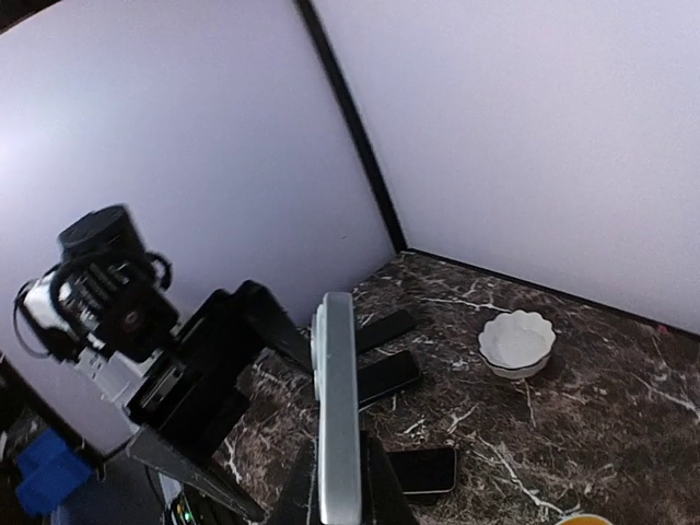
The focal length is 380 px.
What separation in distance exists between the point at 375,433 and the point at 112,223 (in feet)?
1.716

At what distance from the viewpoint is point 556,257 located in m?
0.659

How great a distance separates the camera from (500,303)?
0.722 metres

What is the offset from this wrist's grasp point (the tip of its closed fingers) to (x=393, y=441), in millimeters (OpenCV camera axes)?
(85, 234, 461)

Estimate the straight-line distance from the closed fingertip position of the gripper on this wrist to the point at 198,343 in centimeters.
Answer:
14.7

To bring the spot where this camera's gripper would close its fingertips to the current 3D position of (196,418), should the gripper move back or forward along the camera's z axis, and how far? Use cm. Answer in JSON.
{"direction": "forward", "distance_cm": 12.2}

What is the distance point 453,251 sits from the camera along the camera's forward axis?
3.010ft

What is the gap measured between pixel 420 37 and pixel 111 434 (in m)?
1.115

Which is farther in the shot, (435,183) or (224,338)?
(435,183)

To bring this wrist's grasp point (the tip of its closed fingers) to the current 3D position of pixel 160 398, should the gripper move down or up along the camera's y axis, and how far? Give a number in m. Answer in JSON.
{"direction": "down", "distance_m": 0.031}

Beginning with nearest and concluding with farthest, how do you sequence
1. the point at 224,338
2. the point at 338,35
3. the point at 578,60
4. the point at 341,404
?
the point at 341,404, the point at 224,338, the point at 578,60, the point at 338,35

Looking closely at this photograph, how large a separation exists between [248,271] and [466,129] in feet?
1.868

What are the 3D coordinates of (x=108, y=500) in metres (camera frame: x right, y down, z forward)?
(-0.507, 0.519, 0.600)

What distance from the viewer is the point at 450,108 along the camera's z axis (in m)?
0.681

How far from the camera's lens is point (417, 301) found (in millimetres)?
834

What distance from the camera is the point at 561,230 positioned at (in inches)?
24.37

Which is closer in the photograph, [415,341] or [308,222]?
[415,341]

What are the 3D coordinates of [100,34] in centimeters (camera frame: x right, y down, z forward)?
(-48.4, -46.2, 55.1)

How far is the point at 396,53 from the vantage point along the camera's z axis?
27.46 inches

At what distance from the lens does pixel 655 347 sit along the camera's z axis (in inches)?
18.25

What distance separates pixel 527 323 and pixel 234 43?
0.835m

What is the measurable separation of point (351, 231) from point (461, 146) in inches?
15.42

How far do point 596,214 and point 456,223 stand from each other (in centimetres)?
35.8

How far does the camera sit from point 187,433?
8.28 inches

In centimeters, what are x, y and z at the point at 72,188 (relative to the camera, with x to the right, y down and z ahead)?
(-52.5, -14.7, 59.8)

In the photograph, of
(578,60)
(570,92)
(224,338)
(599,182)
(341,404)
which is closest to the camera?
(341,404)

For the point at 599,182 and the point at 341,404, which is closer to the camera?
the point at 341,404
